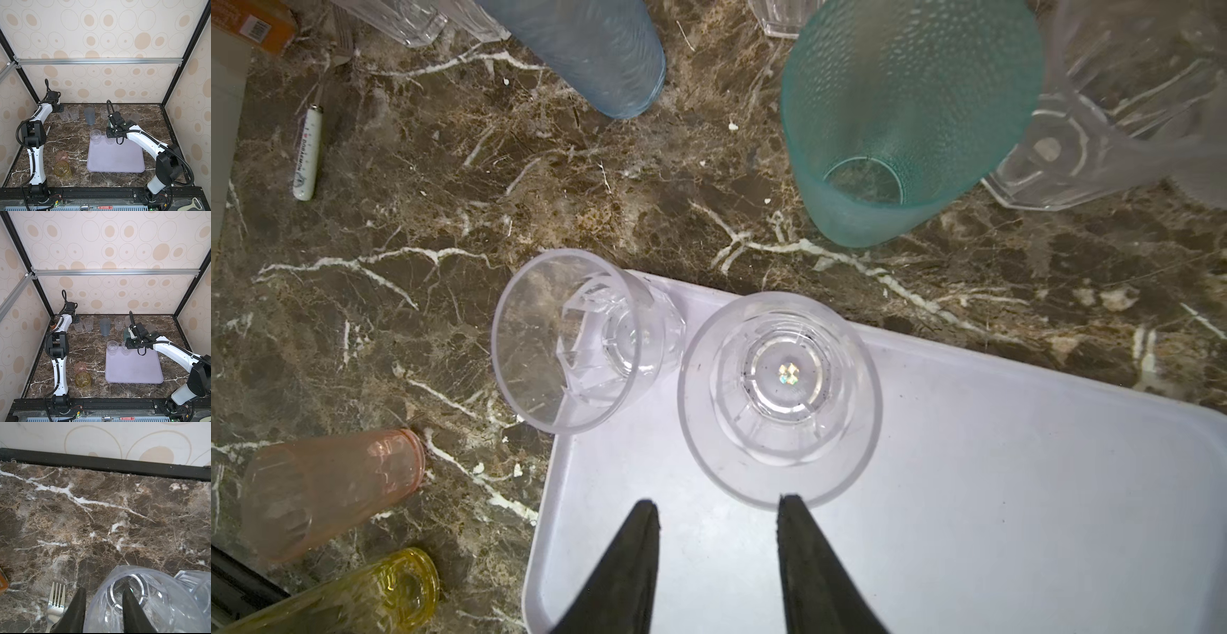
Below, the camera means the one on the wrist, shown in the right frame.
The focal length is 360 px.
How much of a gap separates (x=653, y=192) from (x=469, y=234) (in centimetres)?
17.3

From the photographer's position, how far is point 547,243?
287 millimetres

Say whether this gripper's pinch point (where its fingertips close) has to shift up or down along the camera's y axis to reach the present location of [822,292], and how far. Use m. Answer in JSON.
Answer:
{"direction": "up", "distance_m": 0.064}

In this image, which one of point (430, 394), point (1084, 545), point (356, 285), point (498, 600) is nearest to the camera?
point (1084, 545)

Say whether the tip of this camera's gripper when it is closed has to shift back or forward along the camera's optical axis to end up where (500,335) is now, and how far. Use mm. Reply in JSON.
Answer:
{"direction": "forward", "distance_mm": 89}

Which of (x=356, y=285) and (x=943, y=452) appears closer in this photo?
(x=943, y=452)

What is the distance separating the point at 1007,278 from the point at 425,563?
481 millimetres

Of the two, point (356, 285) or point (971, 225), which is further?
point (356, 285)

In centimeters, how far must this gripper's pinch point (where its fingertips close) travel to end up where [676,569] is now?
19.2

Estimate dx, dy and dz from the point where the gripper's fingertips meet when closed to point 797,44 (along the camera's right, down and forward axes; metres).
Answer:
(0.029, -0.140, 0.032)

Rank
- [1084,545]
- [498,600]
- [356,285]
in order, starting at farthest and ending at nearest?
[356,285] → [498,600] → [1084,545]

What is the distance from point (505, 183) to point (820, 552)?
0.337m

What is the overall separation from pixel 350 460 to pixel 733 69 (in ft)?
1.260

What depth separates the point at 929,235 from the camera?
8.58 inches

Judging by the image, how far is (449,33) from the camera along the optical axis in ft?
1.054

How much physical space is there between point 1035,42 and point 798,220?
0.452 feet

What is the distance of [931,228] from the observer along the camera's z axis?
0.218 meters

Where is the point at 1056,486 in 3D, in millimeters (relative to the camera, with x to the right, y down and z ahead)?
(185, 88, 194)

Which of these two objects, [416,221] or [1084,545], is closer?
[1084,545]

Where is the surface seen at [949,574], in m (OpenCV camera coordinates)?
(0.134, 0.141, 0.205)

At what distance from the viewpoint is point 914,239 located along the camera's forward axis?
0.220 meters

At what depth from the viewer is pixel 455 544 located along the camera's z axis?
300 mm

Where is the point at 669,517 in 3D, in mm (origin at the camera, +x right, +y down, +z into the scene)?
(-35, 133, 249)

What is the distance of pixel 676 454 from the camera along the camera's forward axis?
0.250 metres

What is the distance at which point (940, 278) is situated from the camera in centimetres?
21.6

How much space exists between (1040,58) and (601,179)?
0.254 metres

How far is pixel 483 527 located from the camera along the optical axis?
0.293 m
